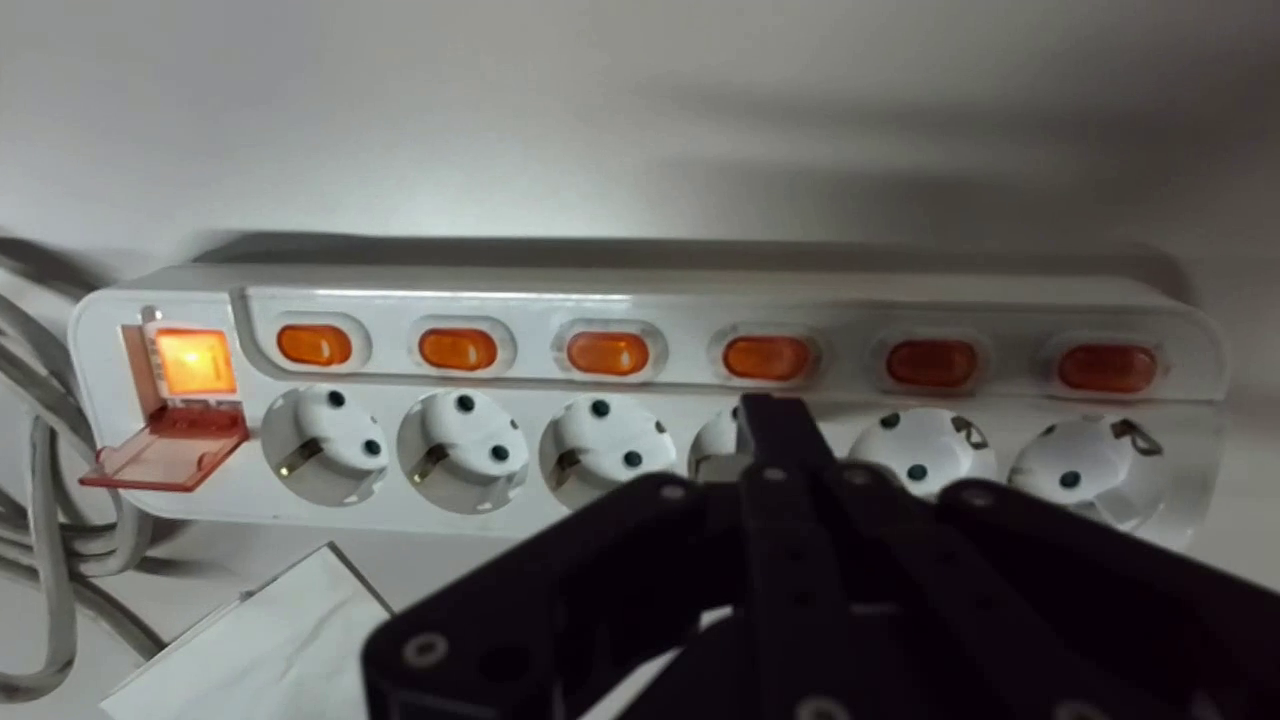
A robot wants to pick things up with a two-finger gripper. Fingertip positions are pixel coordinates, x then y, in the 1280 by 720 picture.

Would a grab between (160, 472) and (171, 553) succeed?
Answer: No

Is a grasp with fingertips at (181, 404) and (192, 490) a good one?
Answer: Yes

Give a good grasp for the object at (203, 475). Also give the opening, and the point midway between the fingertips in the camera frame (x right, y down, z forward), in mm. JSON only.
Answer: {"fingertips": [[77, 426], [303, 460]], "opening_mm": 70, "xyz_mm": [-132, 23, 214]}

